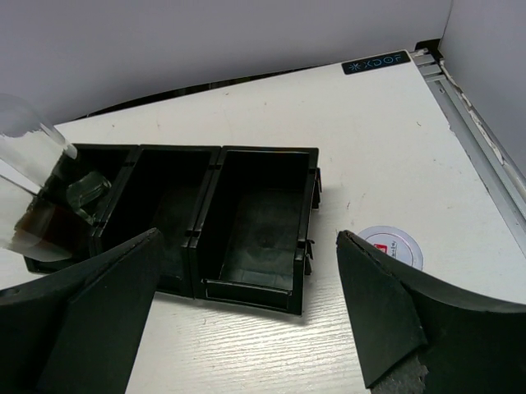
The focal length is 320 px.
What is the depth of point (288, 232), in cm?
40.6
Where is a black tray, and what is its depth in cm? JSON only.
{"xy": [251, 250], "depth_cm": 40.3}
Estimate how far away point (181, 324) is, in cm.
37.2
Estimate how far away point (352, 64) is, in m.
0.56
